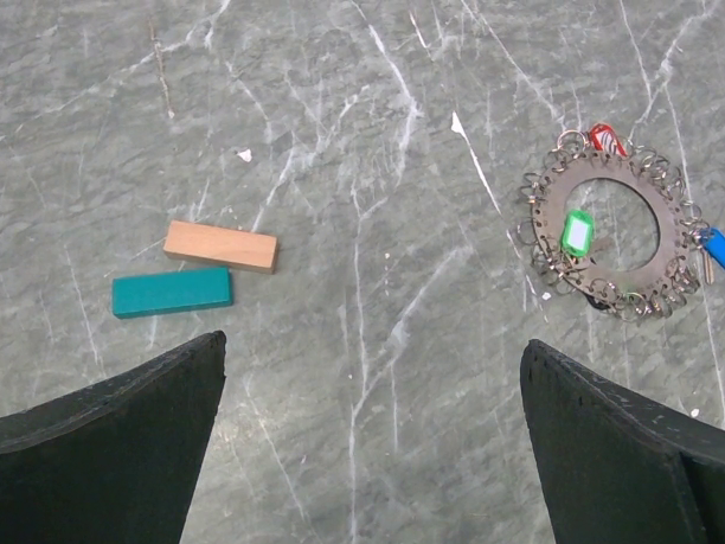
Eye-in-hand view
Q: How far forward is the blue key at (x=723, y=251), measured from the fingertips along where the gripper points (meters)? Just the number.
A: 0.218
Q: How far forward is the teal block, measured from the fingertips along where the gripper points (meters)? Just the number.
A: 0.130
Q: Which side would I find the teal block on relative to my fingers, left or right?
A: left
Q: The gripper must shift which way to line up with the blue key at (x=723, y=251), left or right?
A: right
